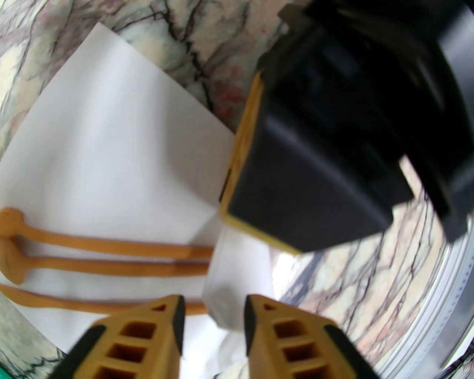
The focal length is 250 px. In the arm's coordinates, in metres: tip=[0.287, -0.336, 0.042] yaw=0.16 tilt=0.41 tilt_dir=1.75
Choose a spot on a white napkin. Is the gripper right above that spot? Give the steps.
White napkin: pixel (116, 153)
Spot straight below the gripper: (202, 267)
Offset right in the image ≈ -0.044 m
Offset up in the image ≈ 0.058 m
Image right, in the arm's axes = (cos(yaw), sin(yaw)) = (cos(0.16), sin(0.16)) = (0.987, 0.159)
Image up, in the arm's axes = (-sin(yaw), cos(yaw)) = (-0.159, 0.987)
Move = offset right × image right + offset up × image up = -0.044 × (0.987, 0.159) + 0.058 × (-0.159, 0.987) = (-0.053, 0.050) m
Goal = tip + move = (0.287, -0.336) + (-0.053, 0.050) = (0.234, -0.286) m
Length of the move = √((-0.053)² + 0.050²) = 0.073 m
Lined up (within 0.02 m)? 0.073 ≥ 0.02, so no
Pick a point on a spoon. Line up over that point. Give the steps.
Spoon: pixel (12, 224)
Spot straight below the gripper: (202, 267)
Offset right in the image ≈ -0.113 m
Offset up in the image ≈ 0.019 m
Image right, in the arm's axes = (cos(yaw), sin(yaw)) = (cos(0.16), sin(0.16)) = (0.987, 0.159)
Image up, in the arm's axes = (-sin(yaw), cos(yaw)) = (-0.159, 0.987)
Move = offset right × image right + offset up × image up = -0.113 × (0.987, 0.159) + 0.019 × (-0.159, 0.987) = (-0.115, 0.001) m
Goal = tip + move = (0.287, -0.336) + (-0.115, 0.001) = (0.172, -0.335) m
Length of the move = √((-0.115)² + 0.001²) = 0.115 m
Lined up to begin with (within 0.02 m)? 0.115 ≥ 0.02, so no
